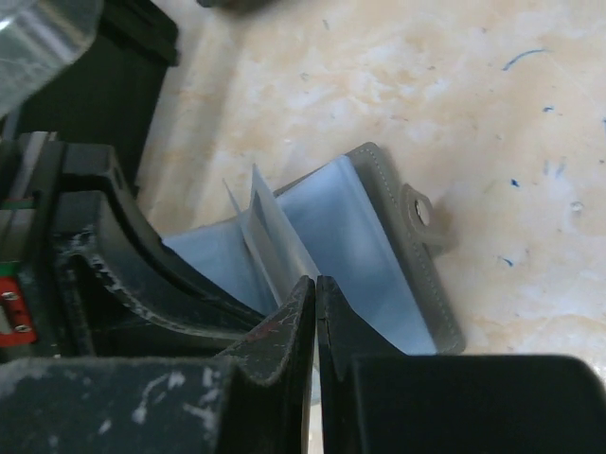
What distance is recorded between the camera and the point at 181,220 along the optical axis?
0.797ft

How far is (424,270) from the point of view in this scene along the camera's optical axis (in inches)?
7.08

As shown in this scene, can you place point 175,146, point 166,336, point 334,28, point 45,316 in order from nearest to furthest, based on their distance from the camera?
point 45,316
point 166,336
point 334,28
point 175,146

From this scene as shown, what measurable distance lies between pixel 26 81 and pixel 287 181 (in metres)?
0.150

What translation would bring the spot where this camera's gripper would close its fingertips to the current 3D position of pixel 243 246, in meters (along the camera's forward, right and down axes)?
(0.052, -0.034, -0.012)

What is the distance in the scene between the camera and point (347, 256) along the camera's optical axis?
189 millimetres

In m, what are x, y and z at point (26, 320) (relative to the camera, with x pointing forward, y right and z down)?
(0.090, -0.059, 0.020)

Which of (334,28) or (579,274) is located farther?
(334,28)

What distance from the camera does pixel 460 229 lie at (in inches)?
6.97

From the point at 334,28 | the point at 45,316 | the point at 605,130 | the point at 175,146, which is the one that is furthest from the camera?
the point at 175,146

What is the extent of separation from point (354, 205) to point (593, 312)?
10.7 centimetres

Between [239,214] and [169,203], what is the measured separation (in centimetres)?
5.6

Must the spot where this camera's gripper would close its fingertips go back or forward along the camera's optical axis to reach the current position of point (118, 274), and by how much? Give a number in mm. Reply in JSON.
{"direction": "back", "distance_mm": 43}

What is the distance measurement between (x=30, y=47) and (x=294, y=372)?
0.236 ft

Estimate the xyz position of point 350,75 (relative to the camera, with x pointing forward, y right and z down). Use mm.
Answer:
(213, 25, -79)

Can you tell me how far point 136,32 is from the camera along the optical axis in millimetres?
237

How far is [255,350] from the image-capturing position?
0.267 feet

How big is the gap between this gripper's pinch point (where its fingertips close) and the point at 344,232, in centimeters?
4.9

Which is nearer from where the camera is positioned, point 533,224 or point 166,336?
point 166,336

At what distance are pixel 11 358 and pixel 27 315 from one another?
0.014 m

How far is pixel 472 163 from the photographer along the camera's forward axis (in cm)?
18.0

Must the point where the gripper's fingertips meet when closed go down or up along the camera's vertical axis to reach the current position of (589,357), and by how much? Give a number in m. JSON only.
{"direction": "down", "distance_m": 0.029}

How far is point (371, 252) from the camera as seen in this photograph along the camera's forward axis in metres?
0.185

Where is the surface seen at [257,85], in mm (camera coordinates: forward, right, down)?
(237, -26, -81)

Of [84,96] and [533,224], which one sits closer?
[533,224]

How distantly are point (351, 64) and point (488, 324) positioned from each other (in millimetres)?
145

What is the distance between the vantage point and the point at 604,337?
14.8 centimetres
